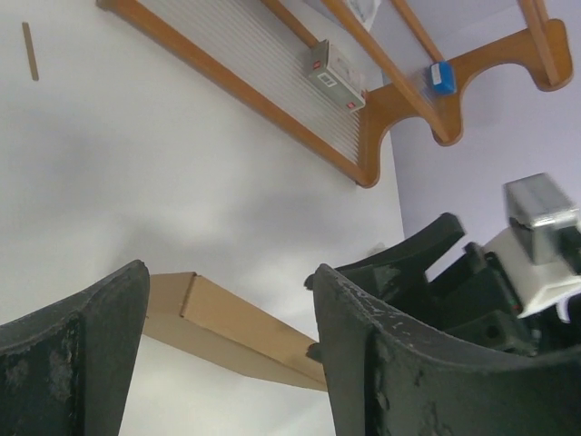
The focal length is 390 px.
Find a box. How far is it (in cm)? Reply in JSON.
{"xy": [333, 76], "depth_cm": 59.6}
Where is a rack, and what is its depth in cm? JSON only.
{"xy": [223, 35], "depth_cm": 48.9}
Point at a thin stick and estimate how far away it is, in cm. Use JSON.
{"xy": [26, 26], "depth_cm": 32.8}
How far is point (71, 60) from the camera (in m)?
0.352
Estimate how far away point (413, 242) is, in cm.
28.9
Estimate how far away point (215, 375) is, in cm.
41.6
